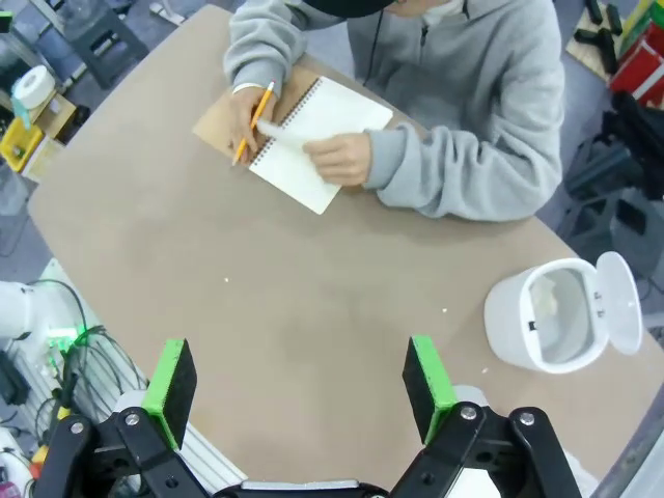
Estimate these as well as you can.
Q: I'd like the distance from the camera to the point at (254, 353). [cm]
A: about 53.4 cm
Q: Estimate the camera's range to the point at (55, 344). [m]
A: about 0.641 m
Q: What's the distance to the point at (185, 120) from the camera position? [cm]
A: about 61.3 cm
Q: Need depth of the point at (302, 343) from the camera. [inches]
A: about 20.9 in
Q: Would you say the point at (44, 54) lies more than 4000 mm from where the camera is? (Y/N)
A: N
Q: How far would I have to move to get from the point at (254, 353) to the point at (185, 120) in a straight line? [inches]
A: about 16.6 in
